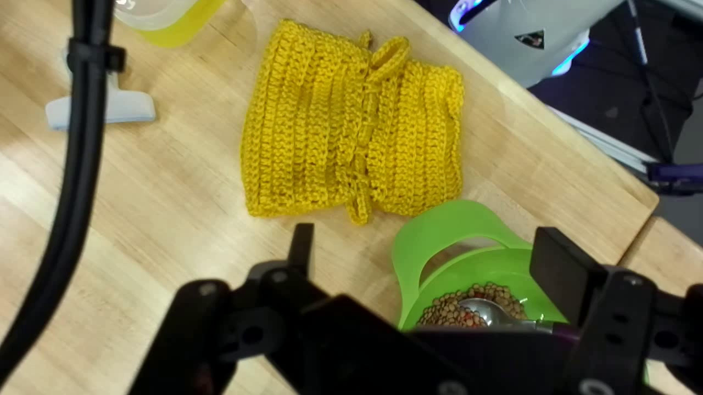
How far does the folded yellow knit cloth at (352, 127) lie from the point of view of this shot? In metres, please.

0.345m

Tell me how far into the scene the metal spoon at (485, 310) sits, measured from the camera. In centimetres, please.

36.1cm

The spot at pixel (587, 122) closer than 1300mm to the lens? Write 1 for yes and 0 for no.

1

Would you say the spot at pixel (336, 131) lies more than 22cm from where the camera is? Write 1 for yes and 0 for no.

1

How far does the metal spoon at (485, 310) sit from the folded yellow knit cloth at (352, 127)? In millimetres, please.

202mm

